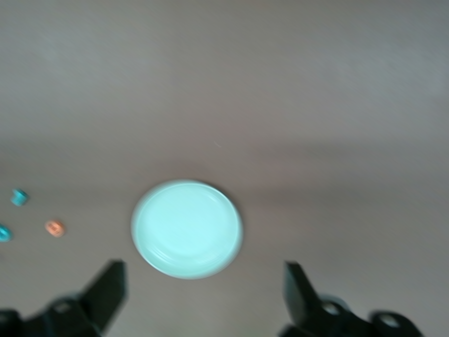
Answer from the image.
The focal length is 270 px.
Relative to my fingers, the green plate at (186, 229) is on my left.
